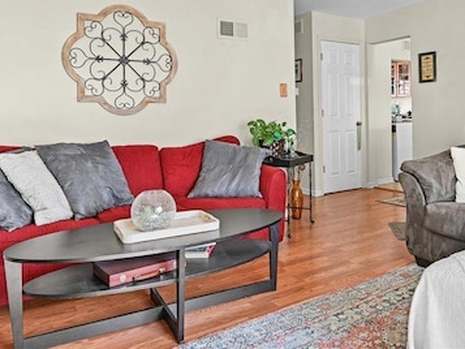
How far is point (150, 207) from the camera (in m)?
2.16
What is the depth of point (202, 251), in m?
2.37
